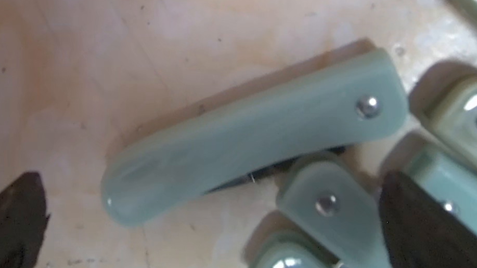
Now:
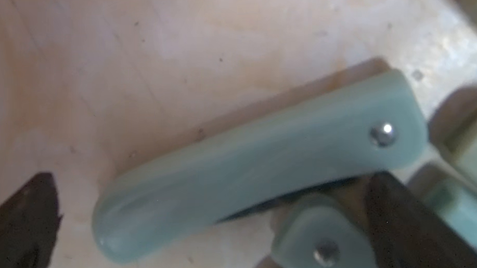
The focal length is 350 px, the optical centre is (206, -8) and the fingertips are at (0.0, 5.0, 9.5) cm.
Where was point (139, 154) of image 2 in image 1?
[144, 127]
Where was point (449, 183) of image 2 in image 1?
[429, 148]
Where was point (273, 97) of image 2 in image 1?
[268, 74]
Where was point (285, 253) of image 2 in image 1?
[289, 204]
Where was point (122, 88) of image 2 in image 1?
[129, 68]
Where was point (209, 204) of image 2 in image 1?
[207, 172]
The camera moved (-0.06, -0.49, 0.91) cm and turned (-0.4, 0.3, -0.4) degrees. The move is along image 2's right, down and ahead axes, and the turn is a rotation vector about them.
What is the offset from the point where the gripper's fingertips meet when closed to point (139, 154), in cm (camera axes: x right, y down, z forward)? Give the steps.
Same point in image 1: (144, 127)
Lens distortion: small
With the camera's turn undone = (144, 127) rotated by (0.4, -0.3, 0.4) degrees = (141, 124)
Disparity in y = 124 - 154 = -30 px
Pixels from centre = 124 - (-8) = 132 px
Depth = (focal length × move down - pixels from centre × move ahead) / disparity = (350 × (-0.49) - 132 × 0.91) / (-30) = (-171.5 - 120.12) / (-30) = -291.62 / (-30) = 9.7 cm
Right of the camera ≈ -1.9 cm
Down from the camera ≈ 4.2 cm
From the fingertips = (right, down, depth) - fingertips = (-1.9, 4.2, 9.7) - (0.0, 5.0, 9.5) = (-1.9, -0.8, 0.2) cm
Is that point where the fingertips would close? maybe
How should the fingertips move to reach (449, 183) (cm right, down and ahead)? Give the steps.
Same point in image 1: (429, 148)
Lens distortion: small
With the camera's turn undone = (429, 148) rotated by (0.4, -0.3, 0.4) degrees = (425, 146)
Disparity in y = 146 - 183 = -37 px
Pixels from centre = 146 - (-8) = 154 px
Depth = (focal length × move down - pixels from centre × move ahead) / disparity = (350 × (-0.49) - 154 × 0.91) / (-37) = (-171.5 - 140.14) / (-37) = -311.64 / (-37) = 8.4 cm
Right of the camera ≈ 5.9 cm
Down from the camera ≈ 4.3 cm
From the fingertips = (right, down, depth) - fingertips = (5.9, 4.3, 8.4) - (0.0, 5.0, 9.5) = (5.9, -0.7, -1.1) cm
Is that point where the fingertips would close? no
